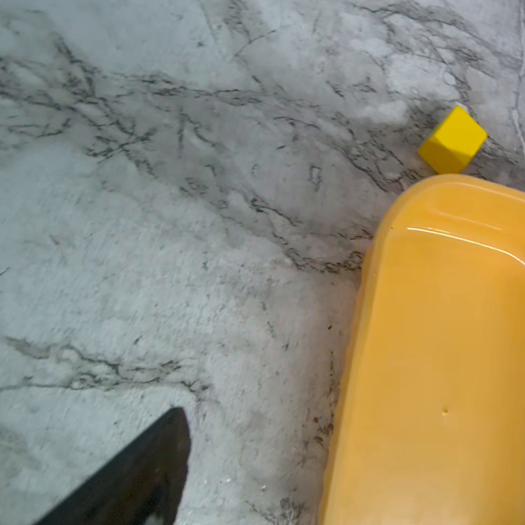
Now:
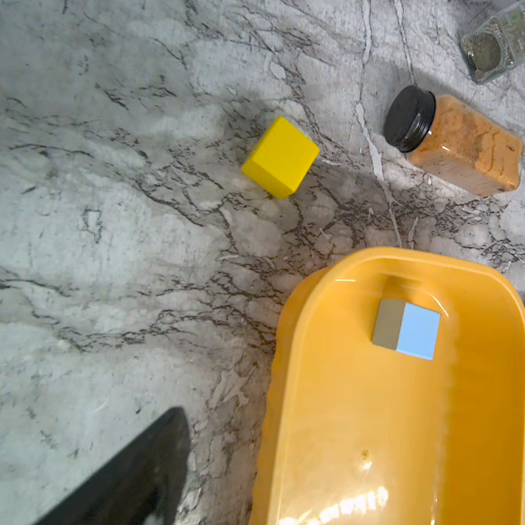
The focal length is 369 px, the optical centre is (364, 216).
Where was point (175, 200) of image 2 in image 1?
[369, 168]
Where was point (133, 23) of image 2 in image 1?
[353, 41]
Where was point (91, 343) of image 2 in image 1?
[305, 264]
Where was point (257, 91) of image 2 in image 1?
[433, 93]
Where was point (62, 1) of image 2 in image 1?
[313, 25]
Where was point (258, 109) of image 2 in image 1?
[433, 107]
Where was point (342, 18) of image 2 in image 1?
[503, 40]
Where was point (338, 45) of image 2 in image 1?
[499, 61]
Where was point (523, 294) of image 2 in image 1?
out of view
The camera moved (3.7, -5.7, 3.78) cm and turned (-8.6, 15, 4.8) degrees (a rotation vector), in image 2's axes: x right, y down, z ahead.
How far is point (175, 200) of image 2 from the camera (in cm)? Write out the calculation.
Match in image 1: (369, 168)
Lens distortion: small
Corrected for the turn = (369, 168) rotated by (8.6, -15, -4.8) degrees = (262, 111)
Parallax in y = 111 - 200 = -89 px
Pixels from centre = 111 - 216 = -105 px
Depth = (focal length · move down - pixels from centre · move ahead) / parallax = (369 · (-5.7) - (-105) · 3.78) / (-89) = (-2103.3 - (-396.9)) / (-89) = -1706.4 / (-89) = 19.2 cm
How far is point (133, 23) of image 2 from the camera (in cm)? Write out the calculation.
Match in image 1: (353, 41)
Lens distortion: small, but non-square pixels can throw off triangulation
Estimated depth ≈ 19.6 cm
